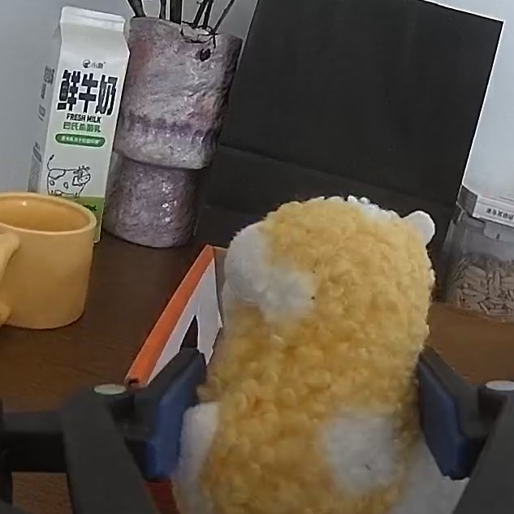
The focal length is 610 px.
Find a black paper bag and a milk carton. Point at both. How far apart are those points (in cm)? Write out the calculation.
Black paper bag: at (353, 101), depth ≈ 61.0 cm
Milk carton: at (77, 125), depth ≈ 56.3 cm
Difference across the image ≈ 27.4 cm
Depth difference = 61.0 − 56.3 = 4.7 cm
Total distance = √(difference across the image² + depth difference²) = √(27.4² + 4.7²) = 27.8 cm
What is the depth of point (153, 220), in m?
0.645
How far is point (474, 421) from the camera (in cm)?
10.2
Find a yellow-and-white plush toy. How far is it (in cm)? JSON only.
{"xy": [313, 360], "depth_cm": 12.5}
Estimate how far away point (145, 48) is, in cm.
59.0
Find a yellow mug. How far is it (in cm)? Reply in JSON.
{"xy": [32, 271], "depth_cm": 38.9}
